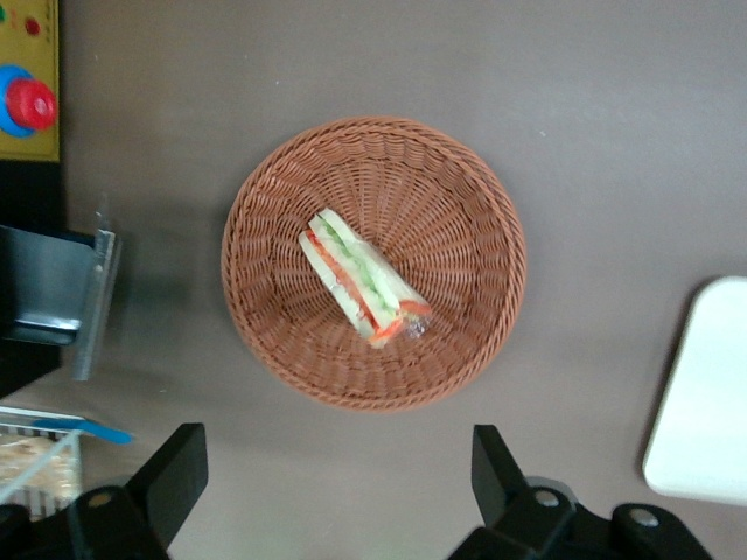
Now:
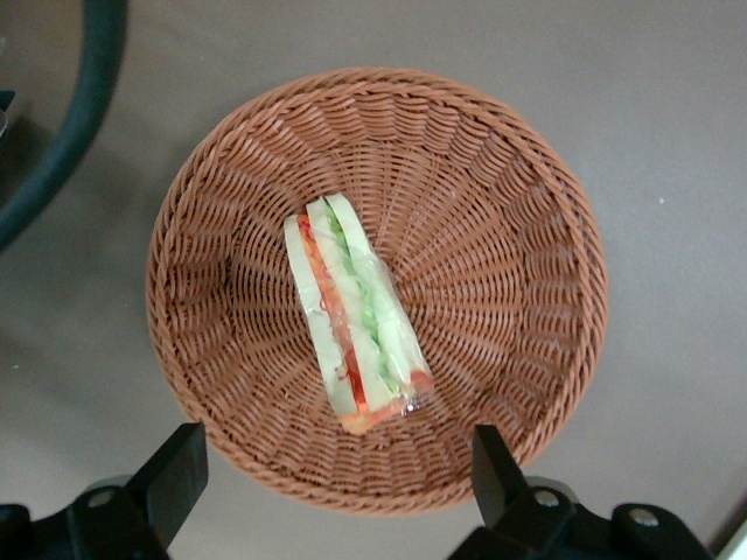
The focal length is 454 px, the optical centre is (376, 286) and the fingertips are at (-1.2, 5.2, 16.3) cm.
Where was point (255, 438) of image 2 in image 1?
[329, 381]
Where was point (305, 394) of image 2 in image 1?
[352, 345]
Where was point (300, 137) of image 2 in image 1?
[289, 181]
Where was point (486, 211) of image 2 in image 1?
[425, 185]
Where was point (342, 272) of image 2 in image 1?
[343, 257]
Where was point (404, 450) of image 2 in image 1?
[429, 359]
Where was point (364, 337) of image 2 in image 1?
[367, 291]
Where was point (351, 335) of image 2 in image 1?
[360, 292]
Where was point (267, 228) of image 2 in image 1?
[289, 245]
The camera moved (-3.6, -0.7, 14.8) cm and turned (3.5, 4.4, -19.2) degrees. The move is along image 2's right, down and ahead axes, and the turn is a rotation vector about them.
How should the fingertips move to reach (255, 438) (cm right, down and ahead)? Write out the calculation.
In image 1: (329, 381)
Lens distortion: small
Without the rotation = (329, 381) rotated by (-3.5, -4.4, 19.2) degrees = (259, 384)
Disparity in y = 384 - 438 = -54 px
Pixels from centre = 384 - 286 = 98 px
Depth = (focal length * move down - pixels from centre * move ahead) / disparity = (454 * (-0.7) - 98 * 14.8) / (-54) = (-317.8 - 1450.4) / (-54) = -1768.2 / (-54) = 32.7 cm
Right of the camera = (x - centre x) * depth / focal length = (255 - 376) * 32.7 / 454 = -8.7 cm
Down from the camera = (y - centre y) * depth / focal length = (438 - 286) * 32.7 / 454 = 10.9 cm
Offset = (right, down, depth) - fingertips = (-8.7, 10.9, 32.7) - (-1.2, 5.2, 16.3) = (-7.5, 5.7, 16.4) cm
If I closed now, would that point be between the fingertips? no
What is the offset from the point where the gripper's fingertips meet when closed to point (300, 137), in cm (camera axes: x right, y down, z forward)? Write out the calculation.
In image 1: (289, 181)
Lens distortion: small
Without the rotation = (289, 181) rotated by (-3.5, -4.4, 19.2) degrees = (290, 180)
Disparity in y = 180 - 137 = 43 px
Pixels from centre = 180 - 286 = -106 px
Depth = (focal length * move down - pixels from centre * move ahead) / disparity = (454 * (-0.7) - (-106) * 14.8) / 43 = (-317.8 - (-1568.8)) / 43 = 1251 / 43 = 29.1 cm
Right of the camera = (x - centre x) * depth / focal length = (300 - 376) * 29.1 / 454 = -4.9 cm
Down from the camera = (y - centre y) * depth / focal length = (137 - 286) * 29.1 / 454 = -9.6 cm
Offset = (right, down, depth) - fingertips = (-4.9, -9.6, 29.1) - (-1.2, 5.2, 16.3) = (-3.7, -14.8, 12.8) cm
If I closed now, would that point be between the fingertips? no
